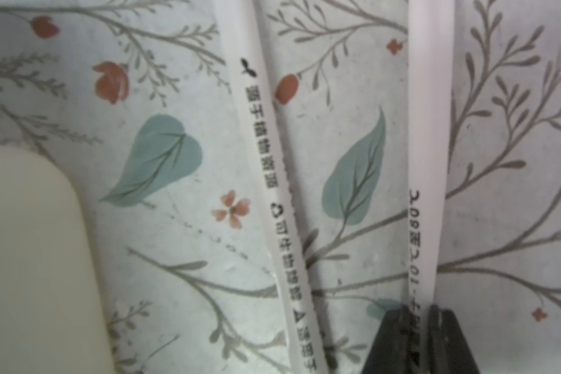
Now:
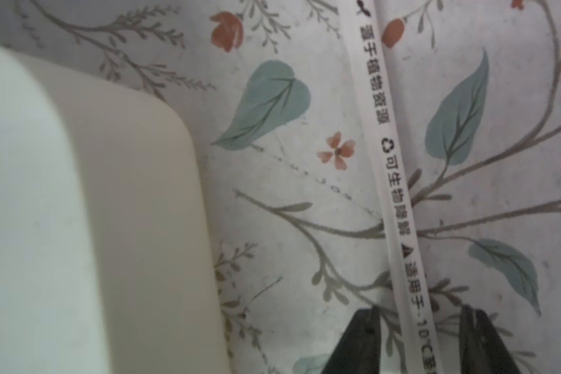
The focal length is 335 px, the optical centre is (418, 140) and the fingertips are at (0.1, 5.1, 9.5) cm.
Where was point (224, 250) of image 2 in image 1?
[118, 308]
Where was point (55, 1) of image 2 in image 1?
out of view
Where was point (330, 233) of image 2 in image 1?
[226, 292]
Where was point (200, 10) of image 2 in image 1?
[81, 59]
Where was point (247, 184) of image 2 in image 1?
[139, 241]
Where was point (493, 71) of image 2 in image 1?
[390, 131]
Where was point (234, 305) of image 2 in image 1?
[130, 362]
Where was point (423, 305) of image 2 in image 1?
[317, 368]
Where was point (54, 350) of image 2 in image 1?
out of view
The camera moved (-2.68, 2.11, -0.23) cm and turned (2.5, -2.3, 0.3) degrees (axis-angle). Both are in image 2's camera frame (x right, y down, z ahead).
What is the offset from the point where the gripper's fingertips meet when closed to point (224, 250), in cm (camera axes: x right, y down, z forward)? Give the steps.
In image 1: (118, 308)
Lens distortion: small
With the camera's turn undone = (118, 308) rotated by (-2.5, 2.3, -0.3) degrees = (136, 322)
Disparity in x = 136 - 224 = -88 px
Pixels from centre = 136 - 418 = -282 px
Depth = (focal length × move right - pixels from centre × move ahead) / disparity = (335 × (-2.68) - (-282) × (-0.23)) / (-88) = (-897.8 - 64.86) / (-88) = -962.66 / (-88) = 10.9 cm
Right of the camera ≈ -6.3 cm
Down from the camera ≈ 3.4 cm
From the fingertips = (right, down, depth) - fingertips = (-6.3, 3.4, 10.9) - (0.1, 5.1, 9.5) = (-6.4, -1.7, 1.4) cm
Would closing now pinch that exact spot? no
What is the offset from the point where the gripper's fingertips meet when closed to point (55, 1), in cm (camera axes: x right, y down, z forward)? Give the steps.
In image 1: out of view, so can't triangulate
Depth by eye ≈ 11.0 cm
Right of the camera ≈ -12.0 cm
Down from the camera ≈ -4.3 cm
From the fingertips = (right, down, depth) - fingertips = (-12.0, -4.3, 11.0) - (0.1, 5.1, 9.5) = (-12.1, -9.4, 1.5) cm
Would closing now pinch that exact spot? no
